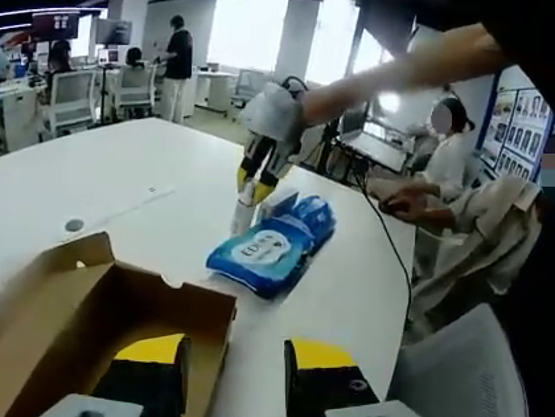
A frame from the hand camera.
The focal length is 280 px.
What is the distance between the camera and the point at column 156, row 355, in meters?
0.081
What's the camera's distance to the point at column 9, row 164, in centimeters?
54.2
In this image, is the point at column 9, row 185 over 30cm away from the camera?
yes
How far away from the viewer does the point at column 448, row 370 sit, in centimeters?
28.6
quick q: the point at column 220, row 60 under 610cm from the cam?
yes
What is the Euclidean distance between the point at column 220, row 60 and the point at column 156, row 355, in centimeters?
518.9
